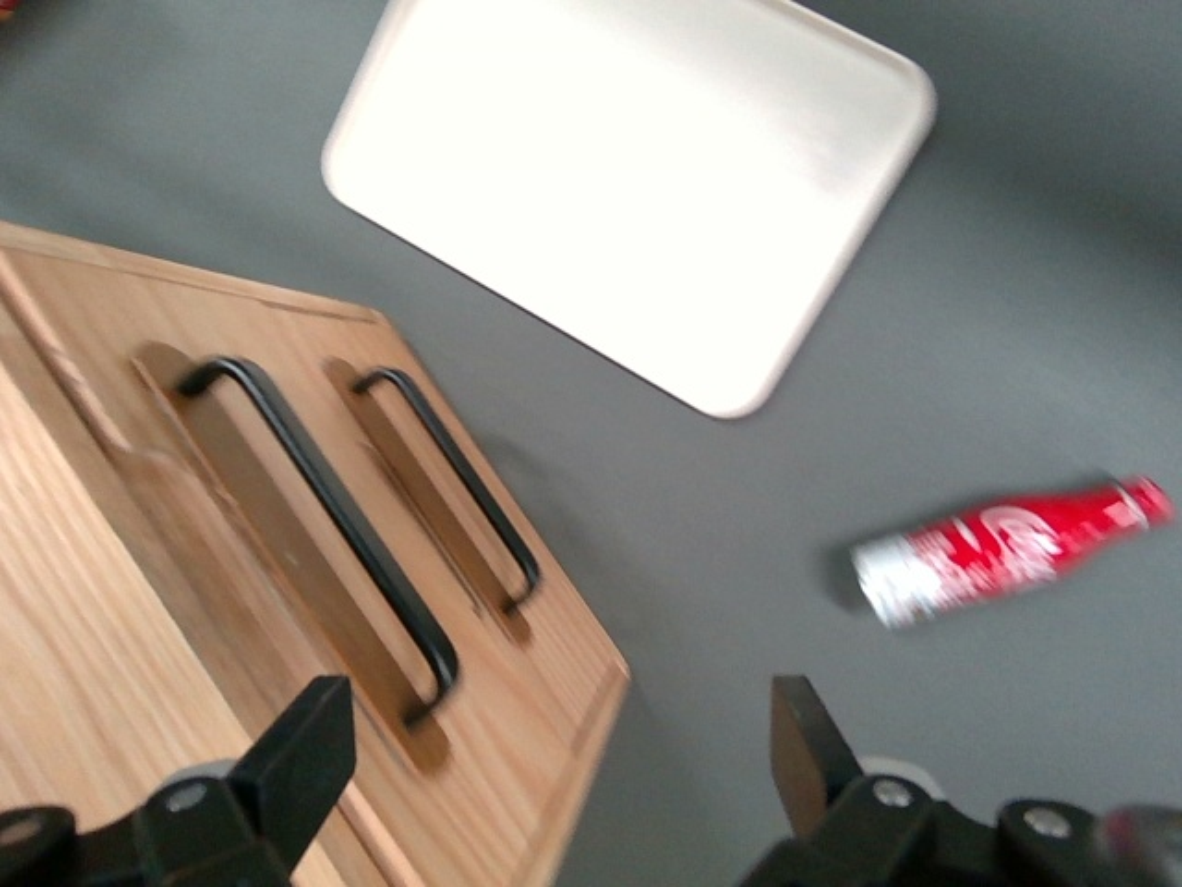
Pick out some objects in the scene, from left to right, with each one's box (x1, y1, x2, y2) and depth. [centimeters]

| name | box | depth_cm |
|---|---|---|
| wooden cabinet | [0, 225, 628, 887] | 26.2 |
| white tray | [323, 0, 935, 418] | 50.5 |
| red bottle | [853, 477, 1175, 628] | 44.6 |

